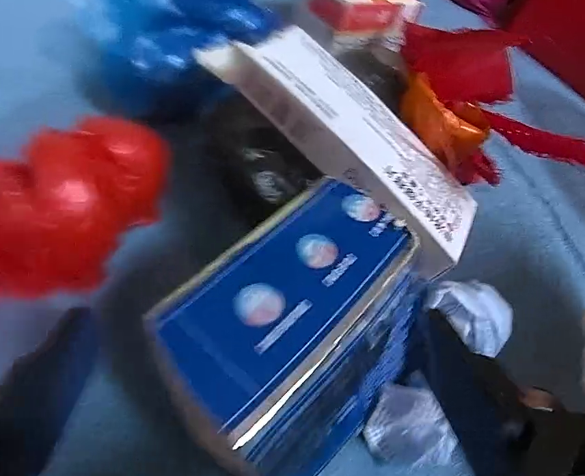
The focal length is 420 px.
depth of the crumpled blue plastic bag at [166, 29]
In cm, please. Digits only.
16.9
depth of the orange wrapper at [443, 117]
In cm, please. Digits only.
15.0
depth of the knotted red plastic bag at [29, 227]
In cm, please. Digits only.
10.1
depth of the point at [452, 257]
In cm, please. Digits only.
12.6
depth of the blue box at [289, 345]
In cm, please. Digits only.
9.6
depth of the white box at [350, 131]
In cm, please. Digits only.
12.9
